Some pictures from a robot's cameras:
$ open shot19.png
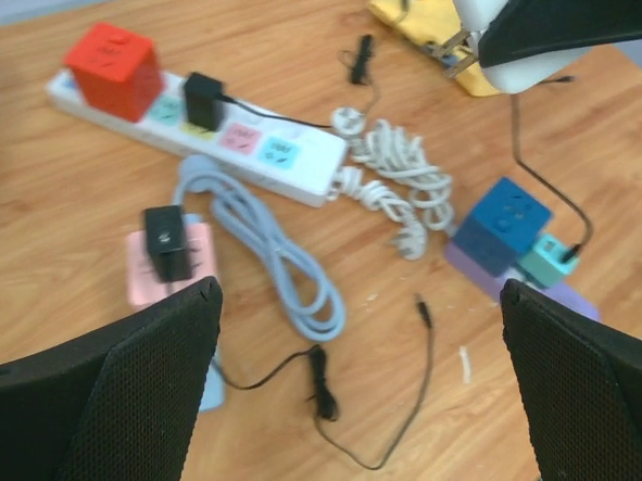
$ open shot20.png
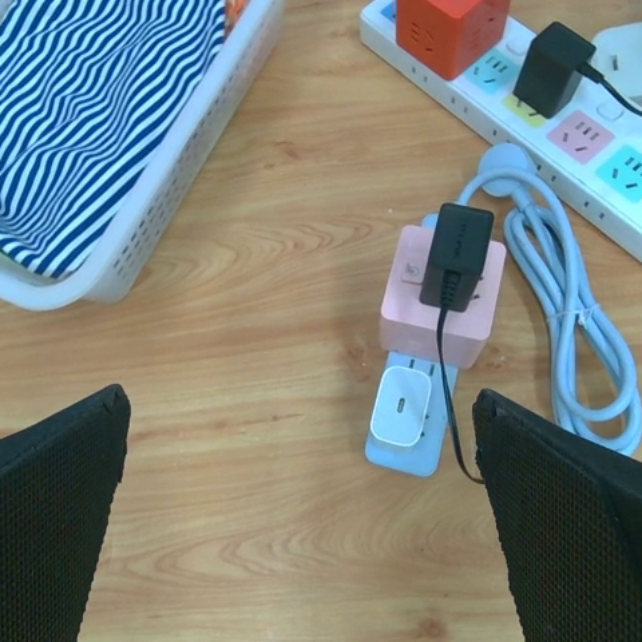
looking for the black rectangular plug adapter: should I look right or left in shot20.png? right
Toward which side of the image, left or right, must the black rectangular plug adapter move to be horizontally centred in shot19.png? right
